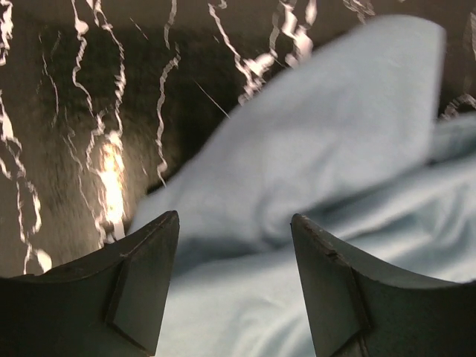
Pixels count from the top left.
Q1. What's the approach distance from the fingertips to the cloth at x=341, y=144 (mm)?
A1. 64 mm

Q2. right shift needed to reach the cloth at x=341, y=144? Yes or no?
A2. yes

